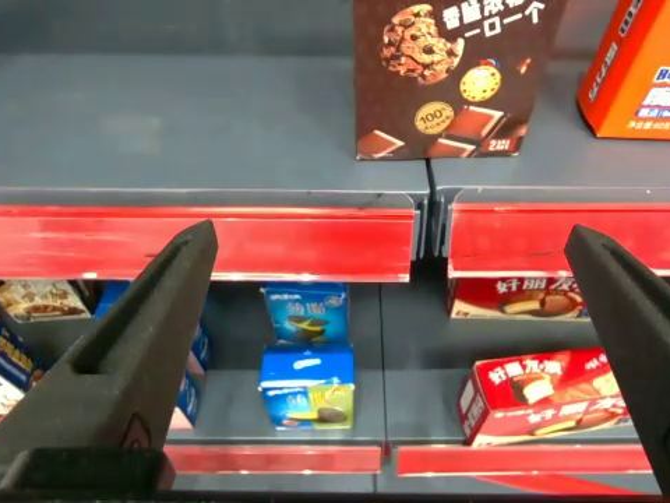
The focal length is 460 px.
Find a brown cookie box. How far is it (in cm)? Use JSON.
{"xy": [450, 55], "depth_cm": 19.6}
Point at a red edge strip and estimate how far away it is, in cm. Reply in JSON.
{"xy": [194, 458], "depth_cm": 50.6}
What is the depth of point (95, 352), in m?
0.080
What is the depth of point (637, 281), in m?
0.100
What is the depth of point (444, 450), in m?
0.503
